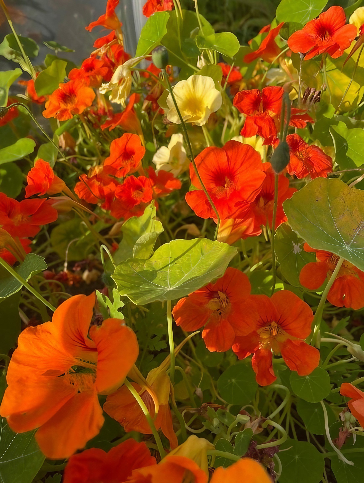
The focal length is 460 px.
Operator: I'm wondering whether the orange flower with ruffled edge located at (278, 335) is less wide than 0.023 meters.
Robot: No.
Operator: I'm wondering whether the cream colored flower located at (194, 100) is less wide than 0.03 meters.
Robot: No.
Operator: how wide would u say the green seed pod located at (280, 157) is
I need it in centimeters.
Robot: Approximately 0.9 centimeters.
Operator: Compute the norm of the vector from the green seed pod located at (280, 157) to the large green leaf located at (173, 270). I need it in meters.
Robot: It comes to 0.098 meters.
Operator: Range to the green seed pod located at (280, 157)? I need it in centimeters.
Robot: I'd say 22.2 centimeters.
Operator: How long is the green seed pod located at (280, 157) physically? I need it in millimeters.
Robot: It's about 16 millimeters long.
